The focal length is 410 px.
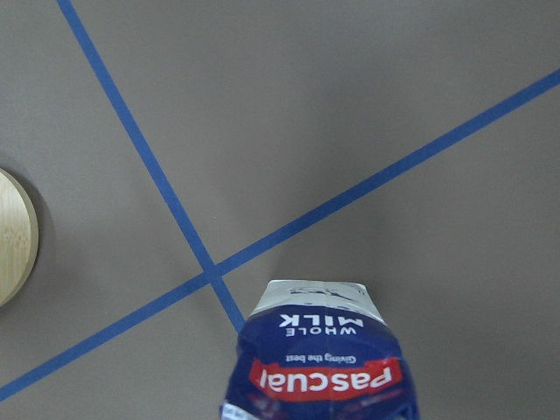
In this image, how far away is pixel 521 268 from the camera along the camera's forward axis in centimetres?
30.2

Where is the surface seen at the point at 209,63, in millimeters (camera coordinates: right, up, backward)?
(-56, 118, -324)

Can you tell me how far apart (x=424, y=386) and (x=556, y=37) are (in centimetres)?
28.1

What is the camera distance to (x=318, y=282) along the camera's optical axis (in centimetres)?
29.4

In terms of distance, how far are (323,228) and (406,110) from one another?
0.362 ft

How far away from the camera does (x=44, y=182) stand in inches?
13.09

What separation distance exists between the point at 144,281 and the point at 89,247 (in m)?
0.053

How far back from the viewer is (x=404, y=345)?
12.11 inches

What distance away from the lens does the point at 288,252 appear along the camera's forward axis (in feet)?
1.036

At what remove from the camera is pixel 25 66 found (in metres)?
0.336

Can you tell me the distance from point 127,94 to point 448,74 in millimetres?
252

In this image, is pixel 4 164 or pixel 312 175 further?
pixel 4 164

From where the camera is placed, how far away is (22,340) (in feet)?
1.087

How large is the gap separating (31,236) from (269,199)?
19.0cm

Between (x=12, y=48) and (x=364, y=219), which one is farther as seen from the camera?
(x=12, y=48)

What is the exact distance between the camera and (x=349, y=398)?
0.140 m

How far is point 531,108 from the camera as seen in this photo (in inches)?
11.96

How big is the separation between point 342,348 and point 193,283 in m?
0.185

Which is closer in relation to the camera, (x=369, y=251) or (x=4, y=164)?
(x=369, y=251)

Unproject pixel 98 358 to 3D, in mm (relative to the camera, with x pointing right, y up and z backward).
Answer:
(-146, -117, -326)

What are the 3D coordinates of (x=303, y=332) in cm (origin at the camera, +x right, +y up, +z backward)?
(1.0, -5.1, -17.1)
